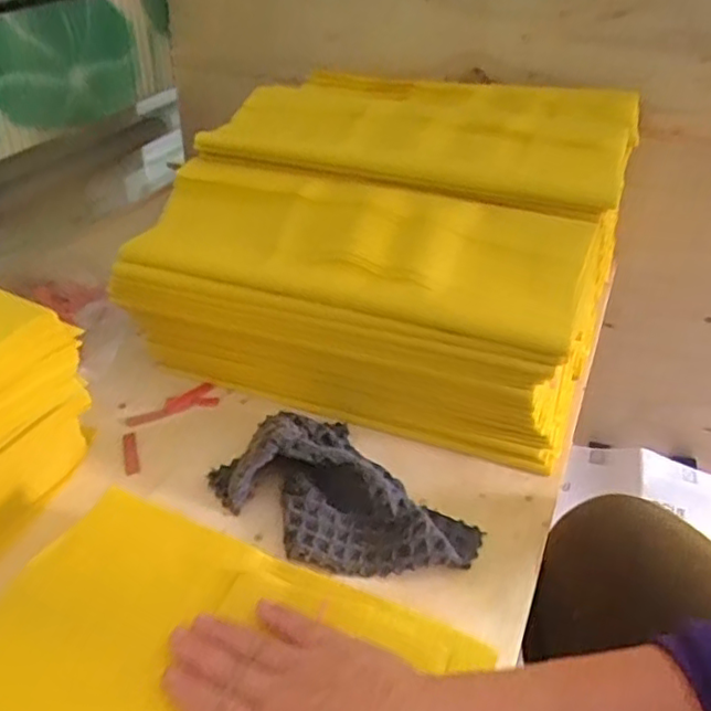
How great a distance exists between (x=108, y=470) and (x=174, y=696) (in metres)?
0.220

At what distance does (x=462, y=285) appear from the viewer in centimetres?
48.5

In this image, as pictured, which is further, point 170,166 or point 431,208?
point 170,166

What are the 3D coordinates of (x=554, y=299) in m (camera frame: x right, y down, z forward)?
(0.140, -0.039, 0.476)

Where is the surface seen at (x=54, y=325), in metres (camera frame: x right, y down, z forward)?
(-0.206, -0.021, 0.470)

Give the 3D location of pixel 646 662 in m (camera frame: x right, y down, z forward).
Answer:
(0.130, 0.137, 0.306)

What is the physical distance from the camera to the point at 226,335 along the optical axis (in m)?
0.557

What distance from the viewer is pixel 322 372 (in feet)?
1.811

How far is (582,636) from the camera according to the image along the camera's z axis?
442mm

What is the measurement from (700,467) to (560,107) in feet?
1.848

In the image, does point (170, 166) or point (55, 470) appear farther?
point (170, 166)

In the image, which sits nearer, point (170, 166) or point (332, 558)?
point (332, 558)

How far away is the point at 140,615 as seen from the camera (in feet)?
1.320

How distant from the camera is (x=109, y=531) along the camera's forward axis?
43.2cm

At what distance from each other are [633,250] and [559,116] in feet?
0.783

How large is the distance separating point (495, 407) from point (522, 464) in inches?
2.46

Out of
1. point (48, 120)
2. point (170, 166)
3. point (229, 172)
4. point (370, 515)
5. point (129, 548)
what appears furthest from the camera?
point (170, 166)

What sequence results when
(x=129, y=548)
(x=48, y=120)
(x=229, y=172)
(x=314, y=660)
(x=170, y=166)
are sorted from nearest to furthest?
(x=314, y=660)
(x=129, y=548)
(x=229, y=172)
(x=48, y=120)
(x=170, y=166)

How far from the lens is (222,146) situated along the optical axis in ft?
2.020

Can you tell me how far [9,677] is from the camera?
37.5 centimetres

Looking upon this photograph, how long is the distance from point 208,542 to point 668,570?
0.943 feet

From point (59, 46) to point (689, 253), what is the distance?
77.8cm

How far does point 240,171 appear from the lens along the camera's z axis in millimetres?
581
